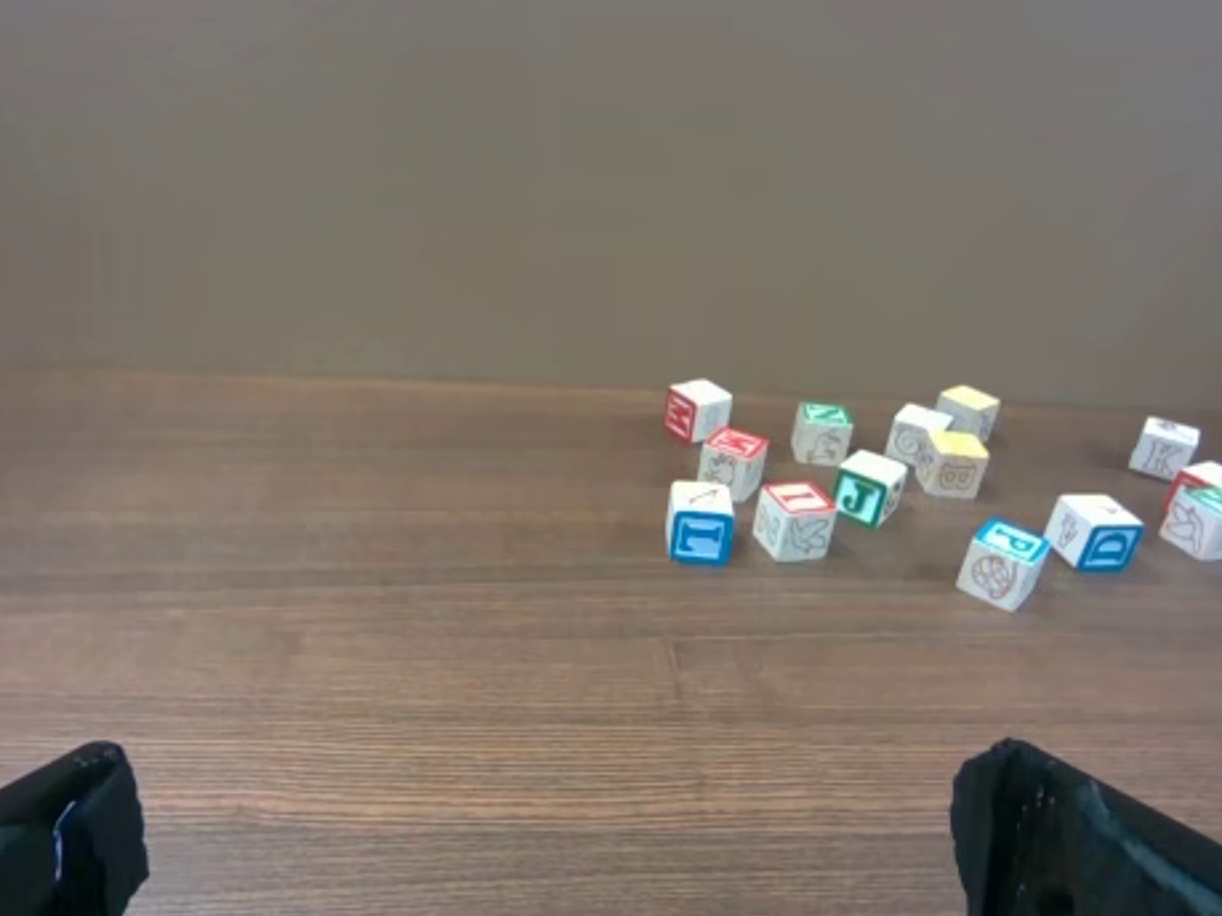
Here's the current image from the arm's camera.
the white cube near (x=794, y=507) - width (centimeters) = 4.1
